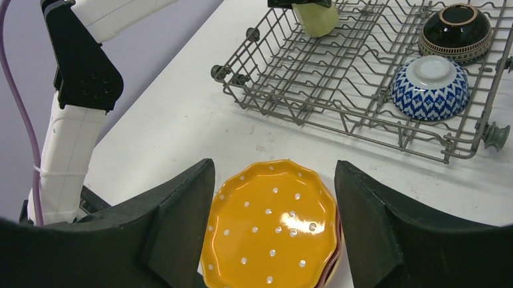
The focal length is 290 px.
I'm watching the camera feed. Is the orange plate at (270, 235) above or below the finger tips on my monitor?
The orange plate at (270, 235) appears below the finger tips in the camera image.
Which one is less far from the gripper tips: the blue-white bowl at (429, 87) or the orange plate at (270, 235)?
Pretty sure it's the orange plate.
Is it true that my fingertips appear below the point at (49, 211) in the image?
No.
